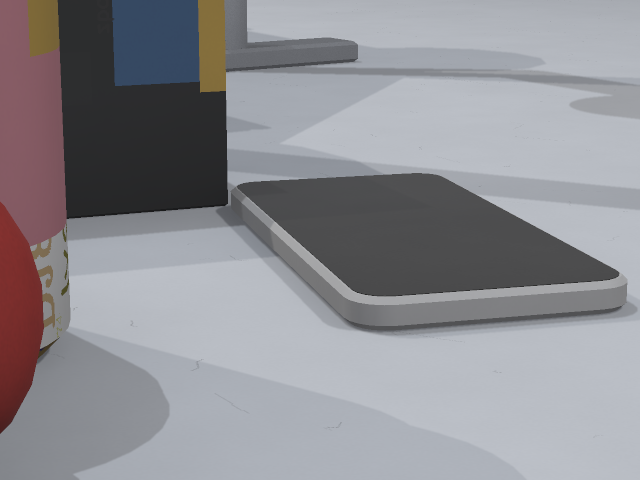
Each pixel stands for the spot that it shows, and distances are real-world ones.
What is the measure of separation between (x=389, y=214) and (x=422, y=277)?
0.07 metres

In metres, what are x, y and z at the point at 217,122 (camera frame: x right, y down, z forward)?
(-0.032, -0.037, 0.487)

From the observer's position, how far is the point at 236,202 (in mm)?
474

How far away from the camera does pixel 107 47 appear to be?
1.537ft

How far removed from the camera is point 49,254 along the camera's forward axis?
1.063 ft

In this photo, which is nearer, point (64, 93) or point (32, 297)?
point (32, 297)

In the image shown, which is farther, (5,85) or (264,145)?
(264,145)

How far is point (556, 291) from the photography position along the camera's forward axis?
364 millimetres

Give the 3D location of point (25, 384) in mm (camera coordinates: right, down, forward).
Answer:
(-49, 24, 258)

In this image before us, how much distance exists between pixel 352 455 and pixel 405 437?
1.4 cm

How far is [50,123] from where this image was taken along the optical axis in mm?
321

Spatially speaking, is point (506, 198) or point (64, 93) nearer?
point (64, 93)

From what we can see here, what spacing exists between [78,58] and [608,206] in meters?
0.17

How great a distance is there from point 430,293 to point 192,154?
0.489 feet

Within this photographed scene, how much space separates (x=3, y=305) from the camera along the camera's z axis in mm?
247

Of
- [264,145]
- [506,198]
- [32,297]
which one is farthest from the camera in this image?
[264,145]

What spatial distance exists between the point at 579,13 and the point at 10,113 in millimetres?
946

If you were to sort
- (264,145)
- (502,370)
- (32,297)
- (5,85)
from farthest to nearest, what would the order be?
(264,145) → (502,370) → (5,85) → (32,297)

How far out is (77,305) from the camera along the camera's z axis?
379mm

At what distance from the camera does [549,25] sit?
1104mm

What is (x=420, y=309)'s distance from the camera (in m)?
0.36

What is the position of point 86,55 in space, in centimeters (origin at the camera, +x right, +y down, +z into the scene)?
(-7.1, -5.6, 46.7)

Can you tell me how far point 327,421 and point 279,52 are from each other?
57.5 cm
